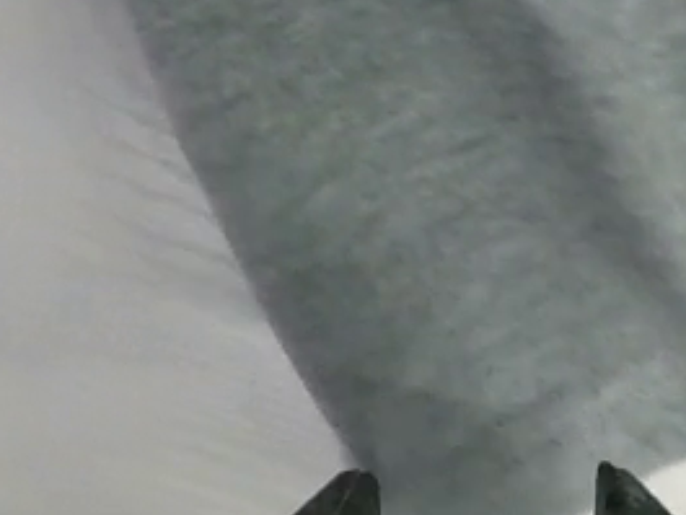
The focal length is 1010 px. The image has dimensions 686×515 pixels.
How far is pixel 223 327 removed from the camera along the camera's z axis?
0.170 metres

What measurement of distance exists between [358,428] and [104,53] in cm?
7.3

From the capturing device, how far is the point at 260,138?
153 millimetres

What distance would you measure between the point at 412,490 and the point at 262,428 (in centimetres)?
2.9

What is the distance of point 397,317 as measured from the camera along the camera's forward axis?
0.538ft

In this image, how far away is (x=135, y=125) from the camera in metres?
0.155

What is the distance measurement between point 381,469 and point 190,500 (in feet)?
0.119

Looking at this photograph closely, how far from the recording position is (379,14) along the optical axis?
146mm

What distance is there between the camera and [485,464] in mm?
175

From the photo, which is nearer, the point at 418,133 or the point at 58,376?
the point at 418,133

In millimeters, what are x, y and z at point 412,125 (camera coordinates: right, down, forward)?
(11, -19, 153)

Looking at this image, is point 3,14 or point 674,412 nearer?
point 3,14

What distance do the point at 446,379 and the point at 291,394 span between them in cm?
2.7

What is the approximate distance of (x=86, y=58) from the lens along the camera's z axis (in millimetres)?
151

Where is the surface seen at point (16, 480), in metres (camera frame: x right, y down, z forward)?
(-0.058, 0.040, 0.186)

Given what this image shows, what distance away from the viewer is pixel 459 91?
15.1 centimetres

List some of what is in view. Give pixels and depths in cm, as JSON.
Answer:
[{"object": "grey shirt", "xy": [674, 135], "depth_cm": 14.9}]

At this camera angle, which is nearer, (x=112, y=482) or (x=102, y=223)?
(x=102, y=223)
